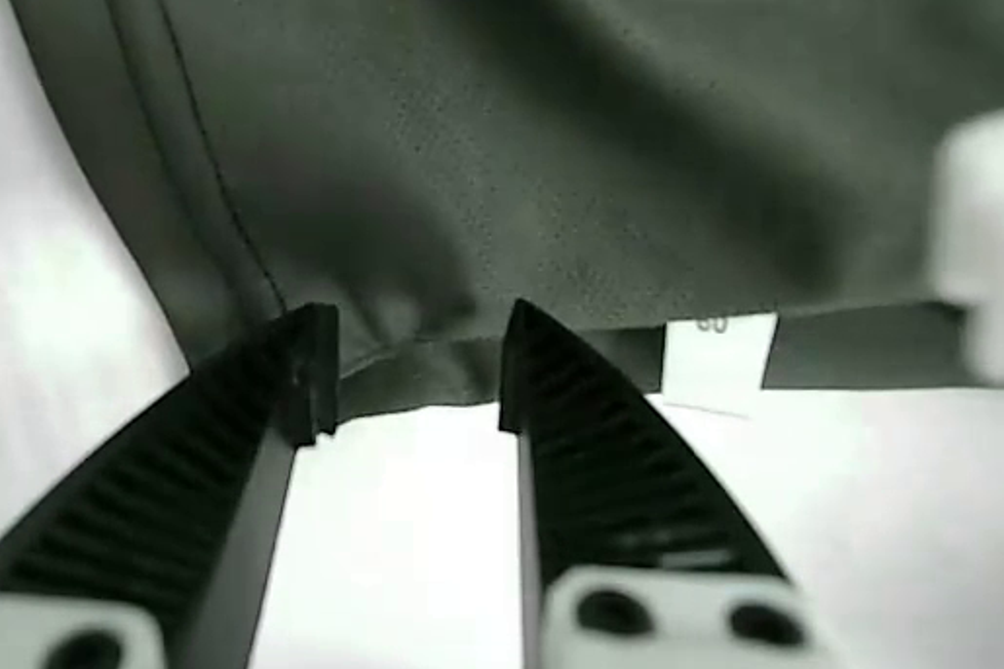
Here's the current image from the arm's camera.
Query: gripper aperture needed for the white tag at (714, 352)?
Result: About 1.9cm.
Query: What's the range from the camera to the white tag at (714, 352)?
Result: About 15.7cm.
